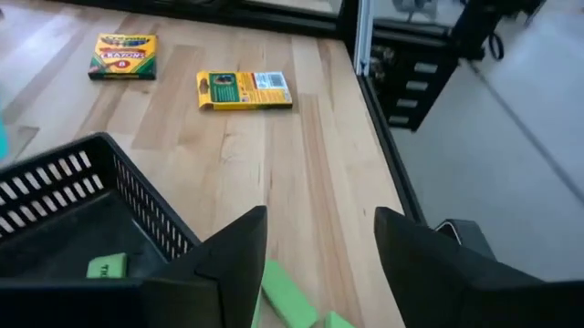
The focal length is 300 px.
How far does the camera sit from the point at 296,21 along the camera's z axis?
0.51m

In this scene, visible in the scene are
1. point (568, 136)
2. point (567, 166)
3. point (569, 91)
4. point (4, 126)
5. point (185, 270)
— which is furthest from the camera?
point (569, 91)

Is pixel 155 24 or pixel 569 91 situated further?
pixel 569 91

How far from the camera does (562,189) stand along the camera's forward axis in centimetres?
167.9

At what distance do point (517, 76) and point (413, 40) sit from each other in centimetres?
274.1

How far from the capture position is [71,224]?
9.01 inches

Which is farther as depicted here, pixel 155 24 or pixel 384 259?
pixel 155 24

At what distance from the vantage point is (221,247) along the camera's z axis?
7.2 cm

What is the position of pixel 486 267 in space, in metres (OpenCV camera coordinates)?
(0.041, 0.022, 0.062)

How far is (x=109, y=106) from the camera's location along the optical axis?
324 millimetres

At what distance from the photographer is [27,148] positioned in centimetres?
27.0

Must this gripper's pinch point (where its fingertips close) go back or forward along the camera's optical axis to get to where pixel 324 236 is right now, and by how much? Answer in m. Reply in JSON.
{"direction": "forward", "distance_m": 0.154}

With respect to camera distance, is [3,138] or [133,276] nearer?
[133,276]

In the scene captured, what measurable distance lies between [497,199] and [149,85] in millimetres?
1743

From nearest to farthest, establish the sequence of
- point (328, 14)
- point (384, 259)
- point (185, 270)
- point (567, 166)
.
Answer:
point (185, 270)
point (384, 259)
point (328, 14)
point (567, 166)

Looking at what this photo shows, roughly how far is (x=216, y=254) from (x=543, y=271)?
1.72 m

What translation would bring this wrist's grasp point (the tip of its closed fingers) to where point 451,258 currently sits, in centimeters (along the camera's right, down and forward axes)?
(2.5, 0.2, -4.3)

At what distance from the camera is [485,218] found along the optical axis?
144.0cm

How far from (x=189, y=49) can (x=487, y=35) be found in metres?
0.53

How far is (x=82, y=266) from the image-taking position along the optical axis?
21.1 centimetres

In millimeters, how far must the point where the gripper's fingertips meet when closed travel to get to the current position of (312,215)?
168

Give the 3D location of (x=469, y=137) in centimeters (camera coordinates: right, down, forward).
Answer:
(111.1, -18.9, 186.4)

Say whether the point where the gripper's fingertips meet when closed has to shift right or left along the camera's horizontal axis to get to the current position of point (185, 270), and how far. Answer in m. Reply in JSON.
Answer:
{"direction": "left", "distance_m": 0.033}

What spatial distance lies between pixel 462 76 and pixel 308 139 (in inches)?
100.61

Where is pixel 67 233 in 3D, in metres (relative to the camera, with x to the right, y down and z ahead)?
(-0.174, 0.051, 0.224)

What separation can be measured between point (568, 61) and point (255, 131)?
3981mm

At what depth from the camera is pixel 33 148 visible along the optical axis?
10.69 inches
